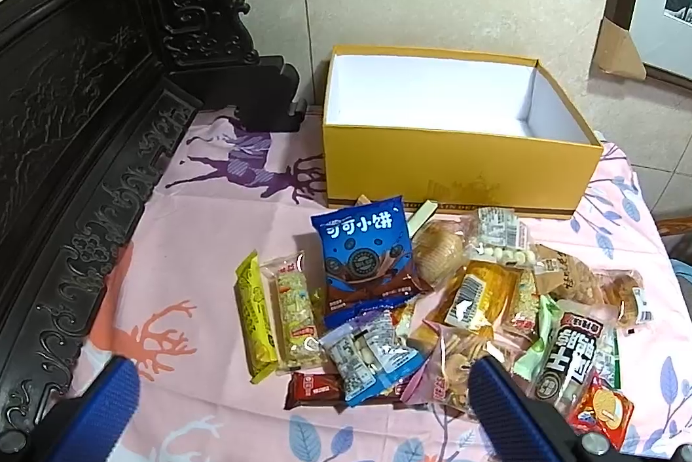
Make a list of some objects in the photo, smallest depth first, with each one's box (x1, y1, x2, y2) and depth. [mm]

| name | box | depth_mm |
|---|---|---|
| dark red snack packet | [285, 372, 403, 411] | 333 |
| yellow snack package | [431, 261, 519, 339] | 346 |
| yellow snack package | [235, 252, 278, 384] | 349 |
| blue cookie bag | [311, 197, 420, 328] | 361 |
| yellow cardboard box | [323, 45, 602, 218] | 578 |

